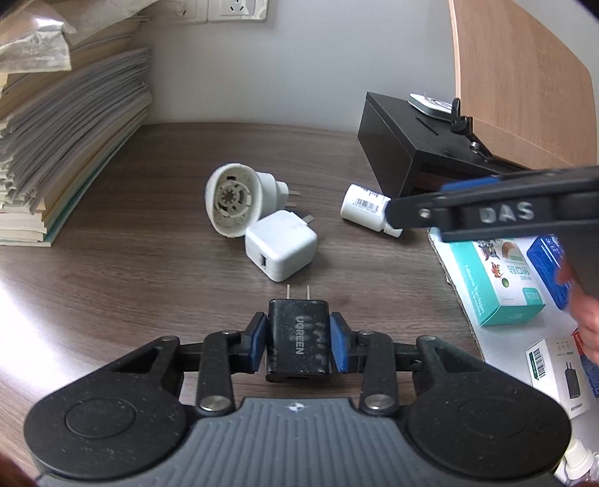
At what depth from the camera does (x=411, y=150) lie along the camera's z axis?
0.735ft

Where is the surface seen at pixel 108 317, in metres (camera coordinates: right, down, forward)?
(-0.135, 0.044, 0.161)

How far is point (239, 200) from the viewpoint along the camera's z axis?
20.8 cm

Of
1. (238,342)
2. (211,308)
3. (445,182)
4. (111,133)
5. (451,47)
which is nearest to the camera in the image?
(238,342)

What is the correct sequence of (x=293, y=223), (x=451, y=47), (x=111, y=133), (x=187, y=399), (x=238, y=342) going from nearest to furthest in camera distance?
(x=238, y=342) → (x=187, y=399) → (x=293, y=223) → (x=111, y=133) → (x=451, y=47)

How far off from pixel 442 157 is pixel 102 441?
284 millimetres

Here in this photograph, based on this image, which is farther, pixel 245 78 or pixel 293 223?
pixel 245 78

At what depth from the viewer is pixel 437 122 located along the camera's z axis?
292 mm

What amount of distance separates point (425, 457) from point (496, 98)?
357mm

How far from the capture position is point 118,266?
19.2 centimetres

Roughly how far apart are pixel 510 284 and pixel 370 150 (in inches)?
9.47

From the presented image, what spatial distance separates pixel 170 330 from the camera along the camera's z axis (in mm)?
165

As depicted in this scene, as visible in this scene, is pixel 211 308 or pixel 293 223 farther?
pixel 293 223

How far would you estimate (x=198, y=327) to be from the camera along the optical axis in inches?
6.69

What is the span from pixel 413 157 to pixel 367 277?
0.377 ft

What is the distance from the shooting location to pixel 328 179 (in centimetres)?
30.2

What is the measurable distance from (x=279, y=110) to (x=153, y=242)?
0.294m

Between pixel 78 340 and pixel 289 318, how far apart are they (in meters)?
0.152

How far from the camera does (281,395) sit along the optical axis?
146 mm

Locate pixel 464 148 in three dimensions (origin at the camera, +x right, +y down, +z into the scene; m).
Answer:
(0.180, -0.117, 0.248)

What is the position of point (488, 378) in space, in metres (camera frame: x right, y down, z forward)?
(0.054, 0.035, 0.060)

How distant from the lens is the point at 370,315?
191 mm

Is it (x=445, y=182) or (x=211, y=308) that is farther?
(x=445, y=182)
